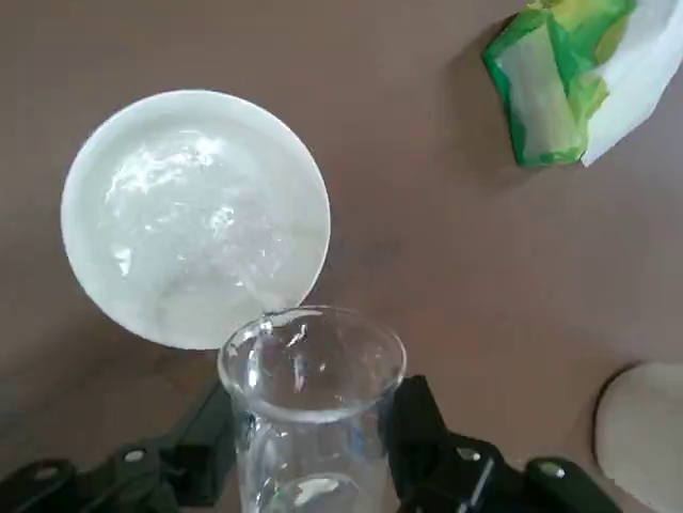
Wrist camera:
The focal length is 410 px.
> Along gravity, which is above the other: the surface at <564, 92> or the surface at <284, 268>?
The surface at <564, 92>
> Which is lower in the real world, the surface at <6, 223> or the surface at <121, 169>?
The surface at <6, 223>
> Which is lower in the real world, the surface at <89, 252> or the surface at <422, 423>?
The surface at <89, 252>
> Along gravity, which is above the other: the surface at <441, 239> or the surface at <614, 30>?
The surface at <614, 30>
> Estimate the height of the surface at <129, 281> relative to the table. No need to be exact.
Approx. 3cm
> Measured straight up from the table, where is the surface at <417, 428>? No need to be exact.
Approx. 16cm
